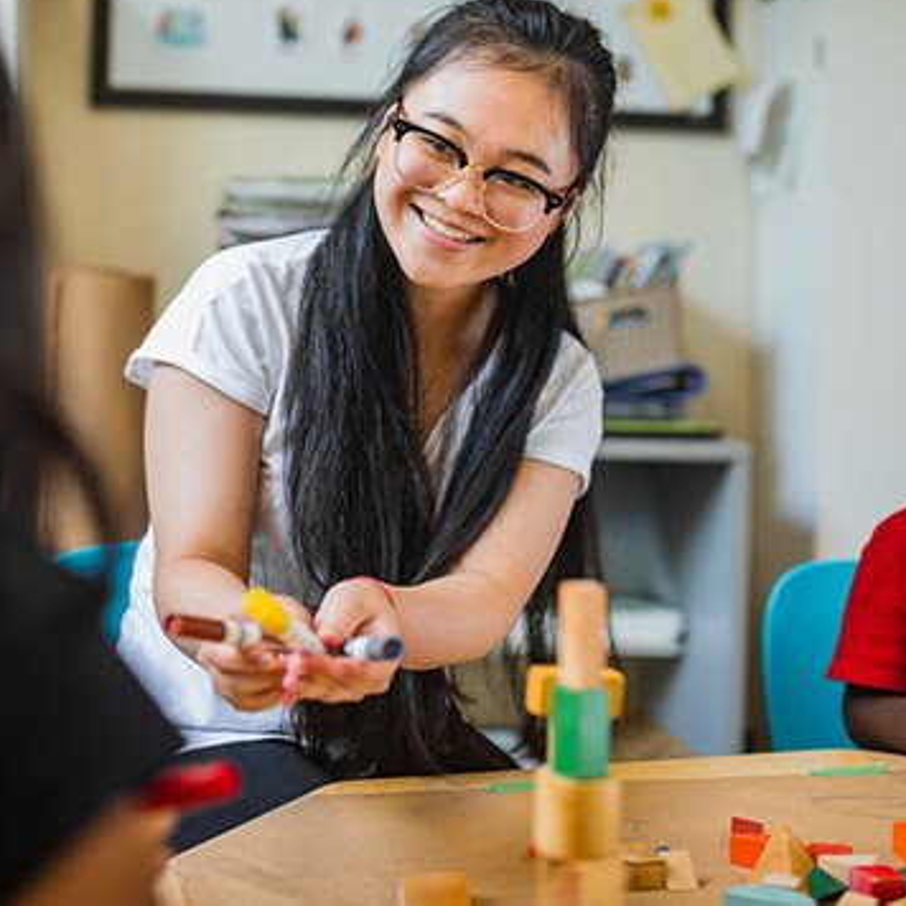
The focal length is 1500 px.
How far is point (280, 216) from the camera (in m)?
2.426
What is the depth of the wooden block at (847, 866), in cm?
91.4
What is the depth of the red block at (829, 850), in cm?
94.8
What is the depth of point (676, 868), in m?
0.900
